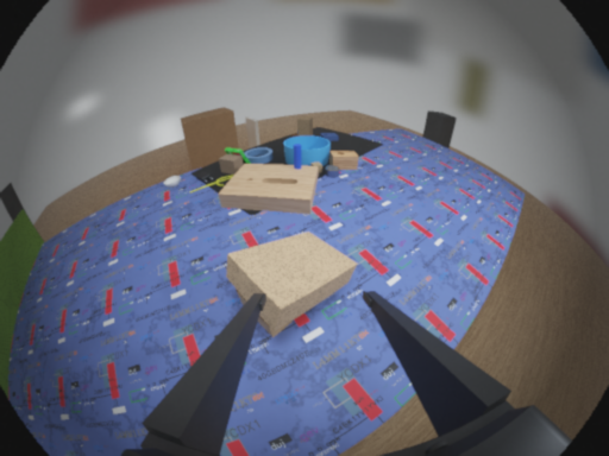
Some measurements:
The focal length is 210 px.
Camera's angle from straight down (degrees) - 49 degrees
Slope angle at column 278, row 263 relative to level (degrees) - 21 degrees
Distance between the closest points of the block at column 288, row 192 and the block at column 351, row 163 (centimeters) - 7.5 centimeters
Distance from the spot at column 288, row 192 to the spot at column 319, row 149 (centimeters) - 22.3 centimeters
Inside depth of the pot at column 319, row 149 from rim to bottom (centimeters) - 6.1 centimeters
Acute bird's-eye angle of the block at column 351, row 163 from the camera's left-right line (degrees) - 5 degrees
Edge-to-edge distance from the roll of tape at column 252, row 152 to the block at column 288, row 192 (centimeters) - 7.7 centimeters
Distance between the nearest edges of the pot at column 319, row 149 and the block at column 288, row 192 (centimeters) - 5.7 centimeters
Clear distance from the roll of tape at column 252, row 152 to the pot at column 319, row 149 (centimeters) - 4.6 centimeters
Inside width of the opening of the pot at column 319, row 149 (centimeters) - 14.0 centimeters
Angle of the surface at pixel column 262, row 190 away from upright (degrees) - 88 degrees
